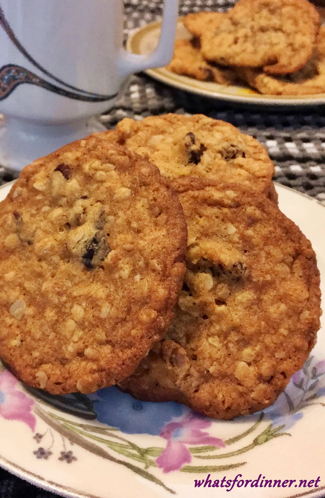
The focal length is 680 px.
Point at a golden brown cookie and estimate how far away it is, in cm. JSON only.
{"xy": [234, 307], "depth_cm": 22.8}
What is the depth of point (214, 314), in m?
0.227
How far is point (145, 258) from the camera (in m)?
0.219
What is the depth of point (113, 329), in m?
0.214
